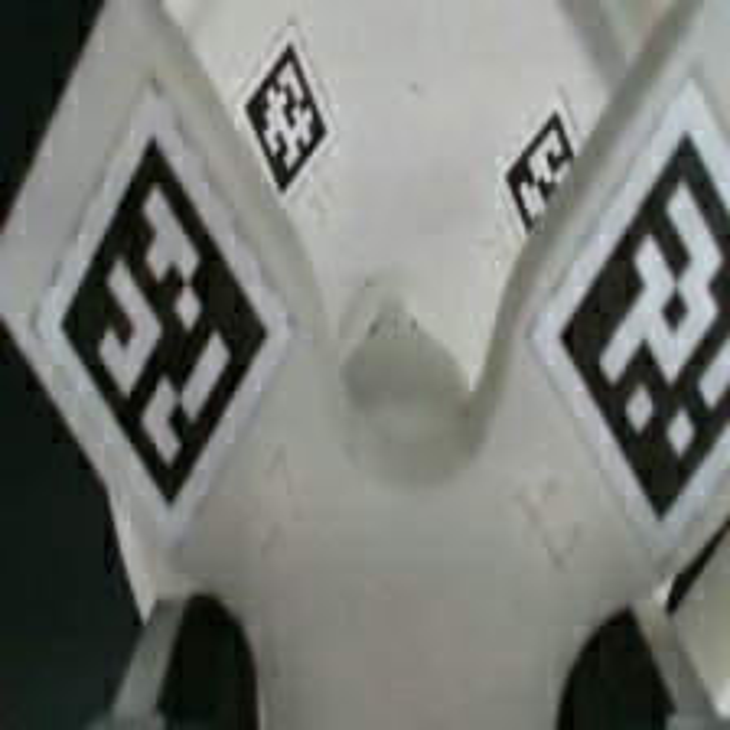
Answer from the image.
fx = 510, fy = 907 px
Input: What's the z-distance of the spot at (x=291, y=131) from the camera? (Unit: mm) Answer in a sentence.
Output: The depth at the spot at (x=291, y=131) is 169 millimetres.
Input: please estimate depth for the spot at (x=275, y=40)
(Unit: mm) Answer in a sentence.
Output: Looking through the camera, the spot at (x=275, y=40) is about 165 millimetres away.
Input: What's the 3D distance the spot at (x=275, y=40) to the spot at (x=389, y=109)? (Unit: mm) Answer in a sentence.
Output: In the real scene, the spot at (x=275, y=40) and the spot at (x=389, y=109) are separated by 38 millimetres, point to point.
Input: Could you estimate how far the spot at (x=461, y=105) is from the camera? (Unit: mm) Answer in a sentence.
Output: The distance from the camera to the spot at (x=461, y=105) is 167 millimetres.
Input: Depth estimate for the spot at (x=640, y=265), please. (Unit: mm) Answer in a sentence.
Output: In camera coordinates, the spot at (x=640, y=265) has a depth of 55 millimetres.
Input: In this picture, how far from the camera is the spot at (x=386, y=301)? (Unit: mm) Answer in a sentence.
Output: The spot at (x=386, y=301) has a depth from the camera of 167 millimetres.
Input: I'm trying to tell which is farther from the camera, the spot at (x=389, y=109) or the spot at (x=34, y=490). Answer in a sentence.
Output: Of the spot at (x=389, y=109) and the spot at (x=34, y=490), the more distant from the viewpoint is the spot at (x=34, y=490).
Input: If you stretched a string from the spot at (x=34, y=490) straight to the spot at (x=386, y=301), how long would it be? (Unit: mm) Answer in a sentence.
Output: A straight line from the spot at (x=34, y=490) to the spot at (x=386, y=301) would be 145 millimetres long.
